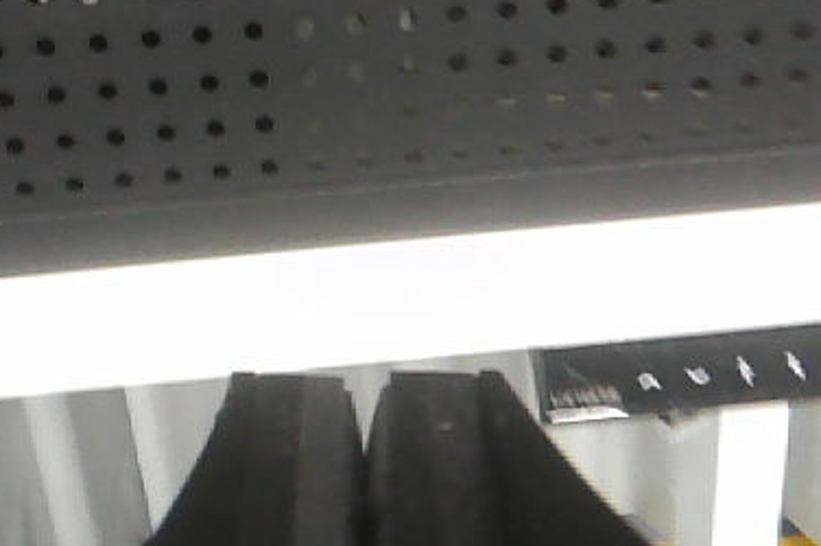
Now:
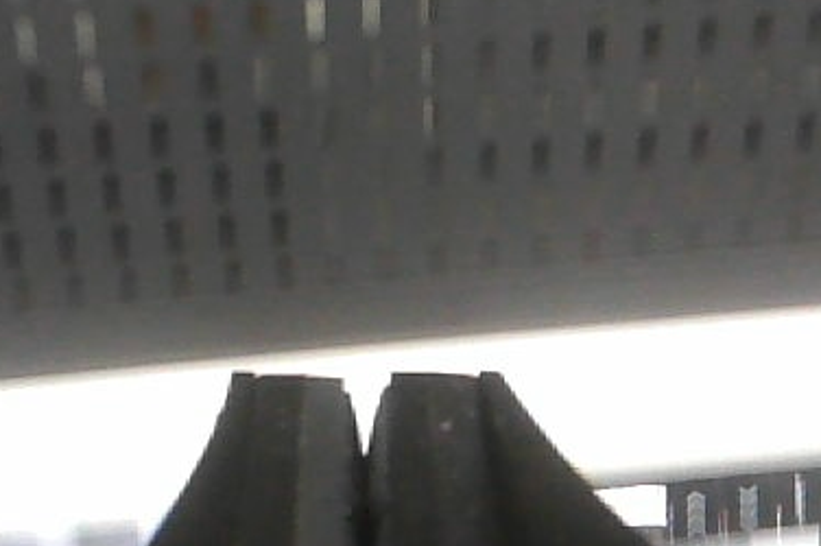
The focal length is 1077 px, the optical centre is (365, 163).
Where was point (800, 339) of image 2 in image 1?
[746, 235]
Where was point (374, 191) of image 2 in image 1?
[353, 97]
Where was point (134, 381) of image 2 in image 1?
[132, 275]
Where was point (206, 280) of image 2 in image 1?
[197, 181]
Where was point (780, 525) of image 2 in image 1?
[723, 402]
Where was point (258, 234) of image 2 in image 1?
[246, 138]
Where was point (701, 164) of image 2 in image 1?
[656, 72]
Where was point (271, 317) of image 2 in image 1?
[258, 216]
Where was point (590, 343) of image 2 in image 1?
[553, 240]
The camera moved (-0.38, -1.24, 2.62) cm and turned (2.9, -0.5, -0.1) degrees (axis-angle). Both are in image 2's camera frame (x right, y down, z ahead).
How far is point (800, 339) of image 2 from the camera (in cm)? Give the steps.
Same point in image 1: (746, 235)
Lens distortion: small
Without the rotation = (746, 235) rotated by (-2.9, 0.5, 0.1) degrees = (758, 291)
Disparity in y = 291 − 339 = -48 px
Pixels from centre = 291 − 163 = 128 px
Depth = (focal length × move down − pixels from centre × move ahead) ÷ disparity = (1077 × (-1.24) − 128 × 2.62) ÷ (-48) = (-1335.48 − 335.36) ÷ (-48) = -1670.84 ÷ (-48) = 34.8 cm
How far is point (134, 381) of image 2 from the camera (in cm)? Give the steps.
Same point in image 1: (132, 275)
Lens distortion: small
Without the rotation = (132, 275) rotated by (-2.9, 0.5, 0.1) degrees = (140, 330)
Disparity in y = 330 − 381 = -51 px
Pixels from centre = 330 − 163 = 167 px
Depth = (focal length × move down − pixels from centre × move ahead) ÷ disparity = (1077 × (-1.24) − 167 × 2.62) ÷ (-51) = (-1335.48 − 437.54) ÷ (-51) = -1773.02 ÷ (-51) = 34.8 cm
